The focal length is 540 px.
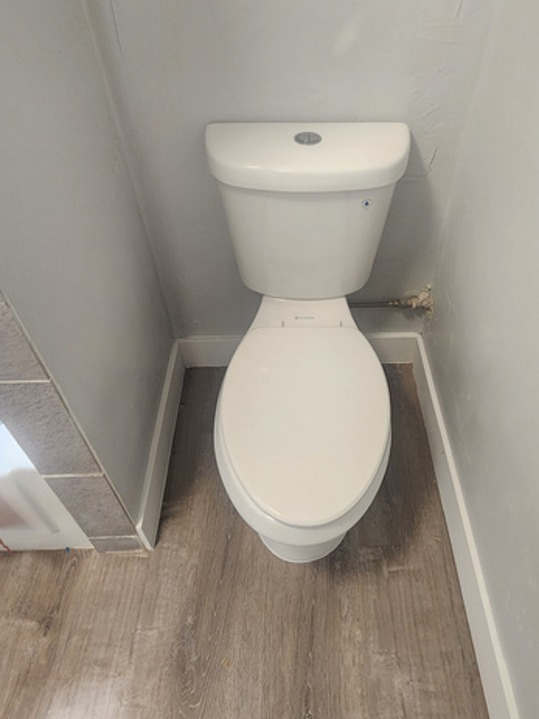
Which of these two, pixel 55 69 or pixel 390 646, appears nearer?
pixel 55 69

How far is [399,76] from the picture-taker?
0.92 m

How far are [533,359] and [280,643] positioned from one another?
76cm

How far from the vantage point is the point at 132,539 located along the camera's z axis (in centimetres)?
123

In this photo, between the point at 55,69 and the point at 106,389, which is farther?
the point at 106,389

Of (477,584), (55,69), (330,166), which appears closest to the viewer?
(55,69)

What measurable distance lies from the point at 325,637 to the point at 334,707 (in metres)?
0.11

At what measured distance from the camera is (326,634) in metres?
1.16

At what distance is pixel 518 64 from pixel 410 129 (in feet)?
0.88

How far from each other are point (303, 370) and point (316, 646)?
1.80 feet

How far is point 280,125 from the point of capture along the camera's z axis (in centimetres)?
98

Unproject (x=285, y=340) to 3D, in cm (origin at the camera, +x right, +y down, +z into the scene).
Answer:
(3, -5, 110)

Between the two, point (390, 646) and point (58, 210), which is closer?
point (58, 210)

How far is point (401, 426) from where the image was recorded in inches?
56.9

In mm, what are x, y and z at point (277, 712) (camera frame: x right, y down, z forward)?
(20, 636, 1095)

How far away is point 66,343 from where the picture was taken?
0.83 meters

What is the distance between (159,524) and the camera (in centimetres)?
132

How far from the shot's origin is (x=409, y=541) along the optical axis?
1260mm

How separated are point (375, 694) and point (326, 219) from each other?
900 mm

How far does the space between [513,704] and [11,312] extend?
3.31 feet

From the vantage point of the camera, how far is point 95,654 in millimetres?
1171

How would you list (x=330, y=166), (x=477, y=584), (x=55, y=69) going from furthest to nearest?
(x=477, y=584) → (x=330, y=166) → (x=55, y=69)

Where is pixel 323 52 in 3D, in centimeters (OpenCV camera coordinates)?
(10, -56, 89)
